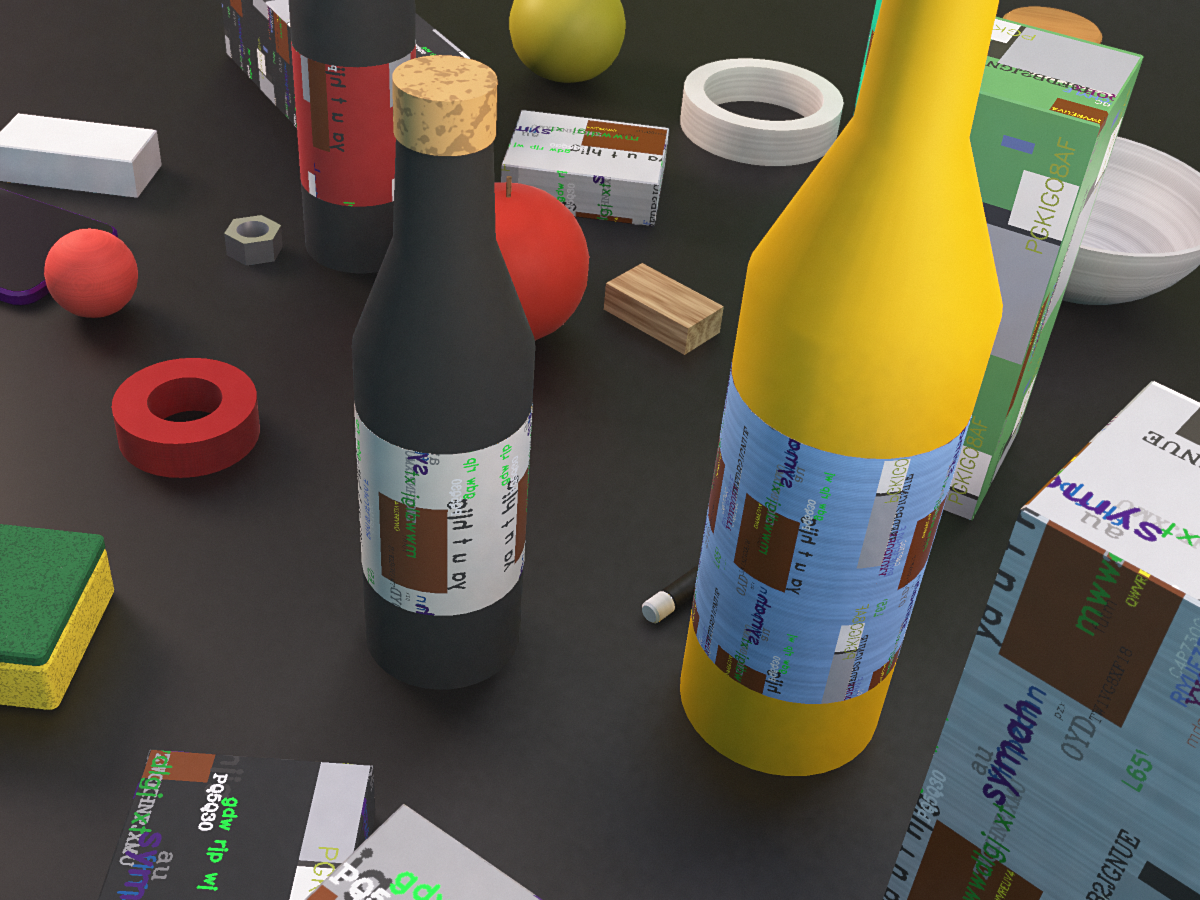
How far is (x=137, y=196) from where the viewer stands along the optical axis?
0.78 metres

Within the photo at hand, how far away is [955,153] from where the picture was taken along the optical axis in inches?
15.00

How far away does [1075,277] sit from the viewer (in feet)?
2.38

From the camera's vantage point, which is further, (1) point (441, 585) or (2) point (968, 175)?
(1) point (441, 585)

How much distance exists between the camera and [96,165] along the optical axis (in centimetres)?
77.3

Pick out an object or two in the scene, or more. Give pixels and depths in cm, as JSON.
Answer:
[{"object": "block", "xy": [663, 308], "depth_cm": 71.0}, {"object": "bottle", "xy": [443, 397], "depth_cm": 44.3}]

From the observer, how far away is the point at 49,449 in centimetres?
61.9

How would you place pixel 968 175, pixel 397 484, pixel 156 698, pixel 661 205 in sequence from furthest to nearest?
pixel 661 205 > pixel 156 698 > pixel 397 484 > pixel 968 175

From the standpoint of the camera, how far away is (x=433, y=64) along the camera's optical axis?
41.3 cm

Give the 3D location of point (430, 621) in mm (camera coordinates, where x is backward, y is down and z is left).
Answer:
(-507, 61, 61)

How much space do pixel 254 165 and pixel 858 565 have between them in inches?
20.16

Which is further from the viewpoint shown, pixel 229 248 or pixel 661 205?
pixel 661 205

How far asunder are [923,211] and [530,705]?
24.4cm

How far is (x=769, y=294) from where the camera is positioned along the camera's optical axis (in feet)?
1.34

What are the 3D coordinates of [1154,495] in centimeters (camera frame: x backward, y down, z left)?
(-31.3, 1.0, -12.2)

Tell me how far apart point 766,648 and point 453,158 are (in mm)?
191

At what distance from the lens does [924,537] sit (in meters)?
0.45

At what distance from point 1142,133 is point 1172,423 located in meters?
0.68
